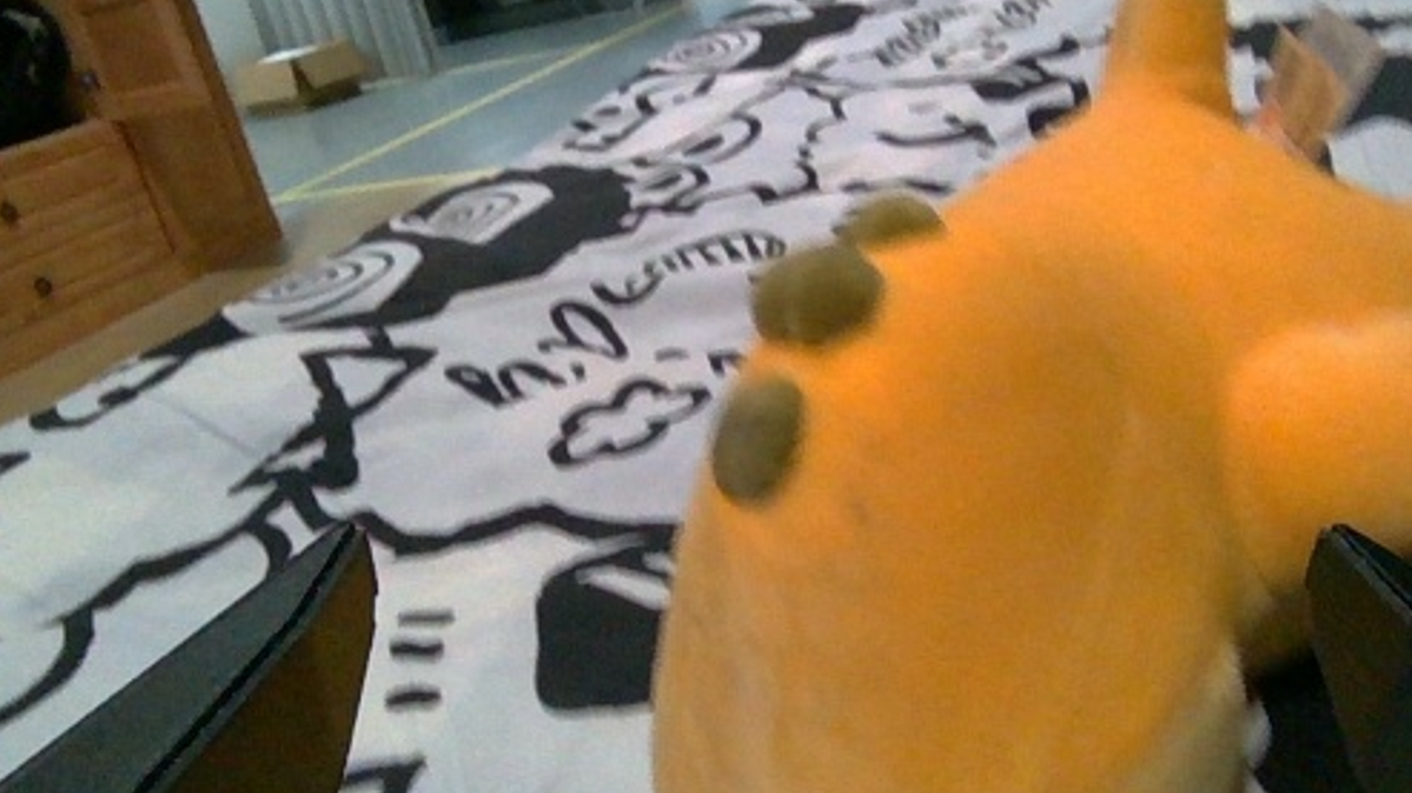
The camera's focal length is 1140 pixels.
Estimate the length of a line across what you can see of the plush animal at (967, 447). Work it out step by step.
Physical size ≈ 10.8 cm
Edges: (779, 262), (1247, 721)
Size in pixels = sqrt((1247 - 779)^2 + (721 - 262)^2) = 656 px
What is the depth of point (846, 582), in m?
0.163
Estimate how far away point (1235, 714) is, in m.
0.184
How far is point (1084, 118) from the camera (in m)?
0.275
